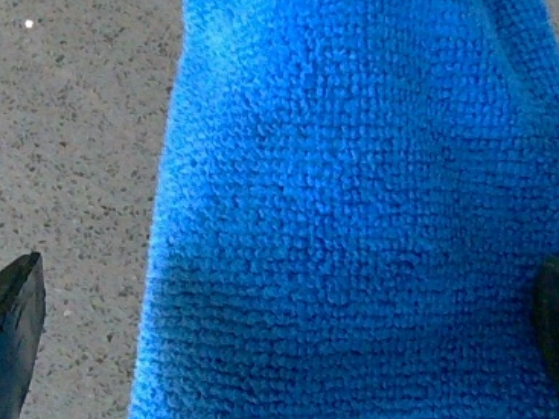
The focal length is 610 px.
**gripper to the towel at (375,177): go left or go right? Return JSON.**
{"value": "right"}

